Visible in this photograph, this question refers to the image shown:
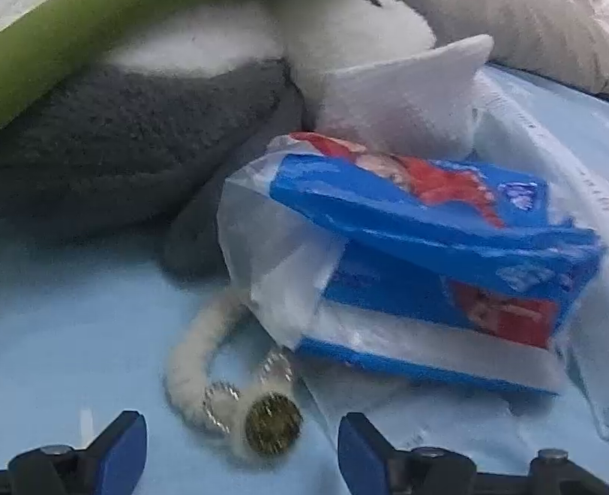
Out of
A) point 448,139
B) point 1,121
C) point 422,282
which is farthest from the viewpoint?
point 448,139

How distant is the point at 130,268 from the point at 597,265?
18.5 cm

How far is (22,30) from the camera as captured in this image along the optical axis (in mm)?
156

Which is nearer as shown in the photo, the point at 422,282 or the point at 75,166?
the point at 75,166

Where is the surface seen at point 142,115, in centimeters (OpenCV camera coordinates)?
(-5.5, -4.6, 18.5)

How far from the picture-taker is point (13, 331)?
180 mm

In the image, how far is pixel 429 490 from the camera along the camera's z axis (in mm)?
86

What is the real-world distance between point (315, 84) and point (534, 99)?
37.2cm

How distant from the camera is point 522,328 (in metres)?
0.20

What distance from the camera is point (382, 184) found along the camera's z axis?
0.647ft

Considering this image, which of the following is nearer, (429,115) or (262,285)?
(262,285)

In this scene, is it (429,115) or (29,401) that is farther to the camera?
(429,115)

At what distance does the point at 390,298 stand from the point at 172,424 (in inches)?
3.40

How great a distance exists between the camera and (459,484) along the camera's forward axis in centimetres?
8.9

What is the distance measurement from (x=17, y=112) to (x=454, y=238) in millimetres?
149

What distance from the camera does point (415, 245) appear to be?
0.606ft

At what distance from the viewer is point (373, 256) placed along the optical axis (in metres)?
0.19

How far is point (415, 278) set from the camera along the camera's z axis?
0.642 ft

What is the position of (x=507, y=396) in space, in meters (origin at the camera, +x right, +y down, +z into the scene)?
(0.089, 0.063, 0.227)

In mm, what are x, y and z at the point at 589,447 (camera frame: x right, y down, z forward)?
(131, 86, 218)

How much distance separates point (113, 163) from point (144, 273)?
51mm

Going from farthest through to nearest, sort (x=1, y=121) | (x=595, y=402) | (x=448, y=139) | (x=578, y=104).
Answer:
(x=578, y=104) > (x=448, y=139) > (x=595, y=402) > (x=1, y=121)

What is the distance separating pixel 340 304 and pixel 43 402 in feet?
0.35
